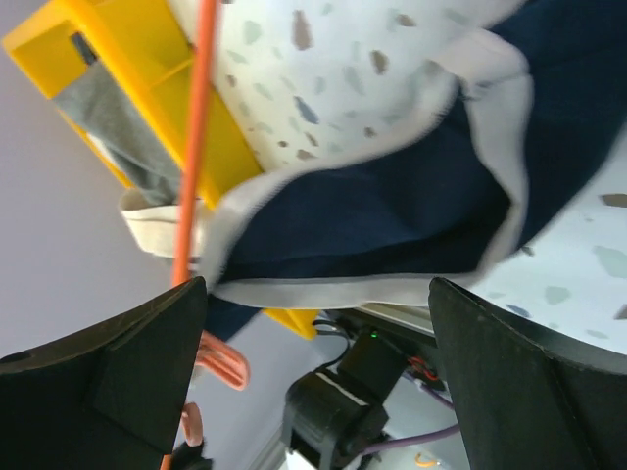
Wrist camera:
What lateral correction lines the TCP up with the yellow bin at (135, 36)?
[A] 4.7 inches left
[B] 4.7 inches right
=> A
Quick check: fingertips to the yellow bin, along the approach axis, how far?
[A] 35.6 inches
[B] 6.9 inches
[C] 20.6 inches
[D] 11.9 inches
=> B
